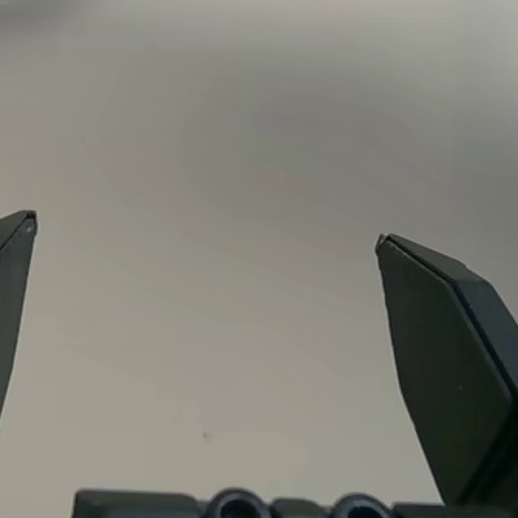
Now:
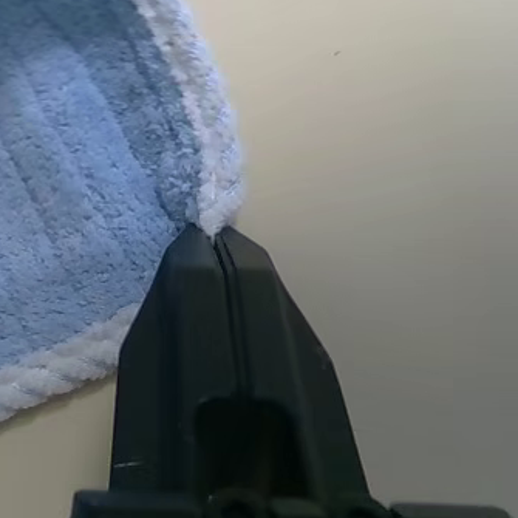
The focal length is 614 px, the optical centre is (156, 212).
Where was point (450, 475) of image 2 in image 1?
[387, 176]
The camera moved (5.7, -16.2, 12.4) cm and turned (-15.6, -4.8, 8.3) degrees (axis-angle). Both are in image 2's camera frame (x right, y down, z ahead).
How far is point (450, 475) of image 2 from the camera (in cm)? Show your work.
Same point in image 1: (387, 176)
Lens distortion: small
With the camera's turn undone = (387, 176) rotated by (15.6, 4.8, -8.3) degrees = (444, -45)
Shift in y = -45 - 475 = -520 px
Pixels from centre = -45 - 212 = -257 px
Depth = (focal length × move down - pixels from centre × move ahead) / shift = (614 × (-16.2) - (-257) × 12.4) / (-520) = (-9946.8 - (-3186.8)) / (-520) = -6760 / (-520) = 13.0 cm
